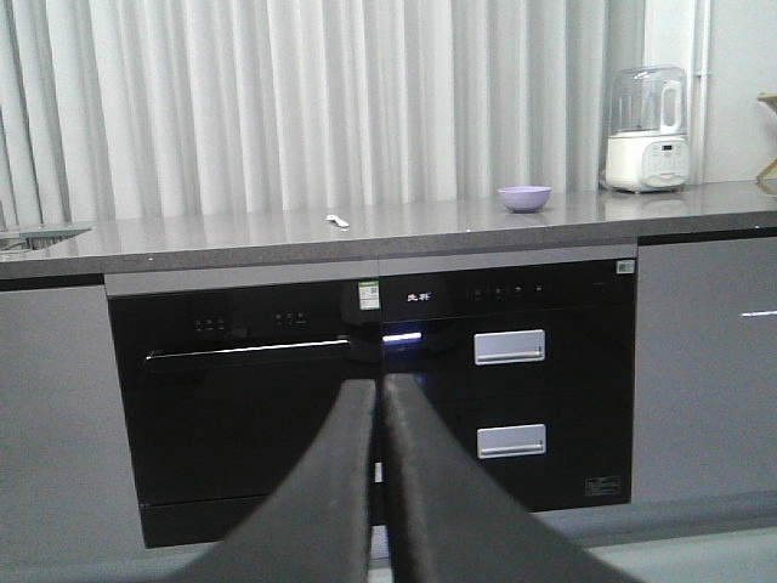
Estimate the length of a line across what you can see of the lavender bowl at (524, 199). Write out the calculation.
True size ≈ 11.5 cm
Opposite edges: (500, 199), (548, 199)
Size in the image = 548 − 500 = 48 px
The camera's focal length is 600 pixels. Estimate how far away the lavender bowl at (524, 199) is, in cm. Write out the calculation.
Depth = focal length × true size / size in the image = 600 × 11.5 / 48 = 143.8 cm
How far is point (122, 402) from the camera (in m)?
1.33
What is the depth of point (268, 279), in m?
1.30
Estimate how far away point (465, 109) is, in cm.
190.8
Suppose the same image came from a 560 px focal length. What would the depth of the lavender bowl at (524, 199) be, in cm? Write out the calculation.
Depth = focal length × true size / size in the image = 560 × 11.5 / 48 = 134.2 cm
